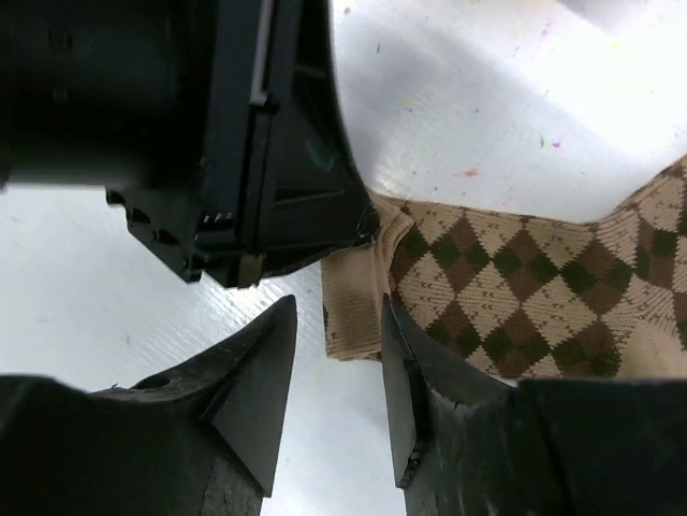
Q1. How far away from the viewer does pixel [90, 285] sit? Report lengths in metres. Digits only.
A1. 0.224

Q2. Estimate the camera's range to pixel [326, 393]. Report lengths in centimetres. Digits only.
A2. 20.7

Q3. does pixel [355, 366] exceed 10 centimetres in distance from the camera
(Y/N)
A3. Y.

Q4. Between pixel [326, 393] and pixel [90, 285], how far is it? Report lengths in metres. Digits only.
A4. 0.139

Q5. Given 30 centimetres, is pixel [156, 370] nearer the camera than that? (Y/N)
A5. Y.

